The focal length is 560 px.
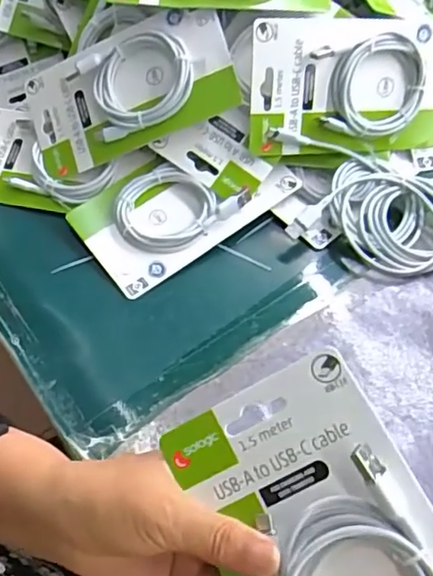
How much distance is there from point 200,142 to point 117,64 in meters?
0.095

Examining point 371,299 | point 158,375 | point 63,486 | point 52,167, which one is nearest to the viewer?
point 63,486

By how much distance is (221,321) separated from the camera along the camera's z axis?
17.09 inches

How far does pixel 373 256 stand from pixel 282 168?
10.5cm

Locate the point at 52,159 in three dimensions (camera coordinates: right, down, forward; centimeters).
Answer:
(-14.8, -11.5, 50.2)

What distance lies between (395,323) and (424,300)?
0.109 ft

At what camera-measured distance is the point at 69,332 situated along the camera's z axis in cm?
42.2

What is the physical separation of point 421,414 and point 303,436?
6.47 inches

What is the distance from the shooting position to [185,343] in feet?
1.378

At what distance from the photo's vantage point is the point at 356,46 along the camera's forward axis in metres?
0.457

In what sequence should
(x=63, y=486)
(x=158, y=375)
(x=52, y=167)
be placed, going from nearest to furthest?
(x=63, y=486) < (x=158, y=375) < (x=52, y=167)

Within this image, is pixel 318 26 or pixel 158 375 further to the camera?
pixel 318 26

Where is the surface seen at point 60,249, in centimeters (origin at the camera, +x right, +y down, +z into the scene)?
(-13.0, -3.2, 46.1)

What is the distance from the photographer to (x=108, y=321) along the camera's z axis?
429 millimetres

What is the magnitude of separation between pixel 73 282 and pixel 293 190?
201 mm

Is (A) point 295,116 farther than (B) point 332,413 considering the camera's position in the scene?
Yes

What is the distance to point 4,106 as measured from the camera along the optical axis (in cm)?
53.7

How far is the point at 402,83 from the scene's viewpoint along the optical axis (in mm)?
490

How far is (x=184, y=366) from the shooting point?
409mm

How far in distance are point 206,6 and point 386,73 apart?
0.155 meters

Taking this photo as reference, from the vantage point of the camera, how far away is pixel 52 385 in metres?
0.394

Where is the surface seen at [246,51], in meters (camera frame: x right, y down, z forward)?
(0.024, -0.195, 0.480)
